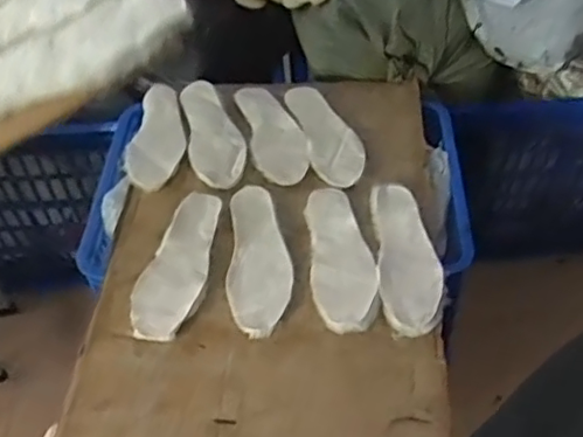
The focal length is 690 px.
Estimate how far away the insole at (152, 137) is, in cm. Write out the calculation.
Edges: (175, 91), (141, 189)
Real size ~ 18.1 cm
Size in the image = sqrt((175 - 141)**2 + (189 - 91)**2) = 104 px
Distance = focal length * real size / size in the image = 690 * 18.1 / 104 = 120.1 cm
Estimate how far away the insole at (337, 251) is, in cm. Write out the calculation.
Edges: (335, 188), (348, 333)
Real size ~ 21.3 cm
Size in the image = sqrt((348 - 335)**2 + (333 - 188)**2) = 146 px
Distance = focal length * real size / size in the image = 690 * 21.3 / 146 = 100.7 cm
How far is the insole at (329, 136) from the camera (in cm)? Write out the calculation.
Edges: (307, 85), (350, 187)
Real size ~ 19.1 cm
Size in the image = sqrt((350 - 307)**2 + (187 - 85)**2) = 111 px
Distance = focal length * real size / size in the image = 690 * 19.1 / 111 = 118.7 cm
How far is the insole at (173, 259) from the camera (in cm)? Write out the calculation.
Edges: (219, 197), (141, 339)
Real size ~ 23.5 cm
Size in the image = sqrt((219 - 141)**2 + (339 - 197)**2) = 162 px
Distance = focal length * real size / size in the image = 690 * 23.5 / 162 = 100.1 cm
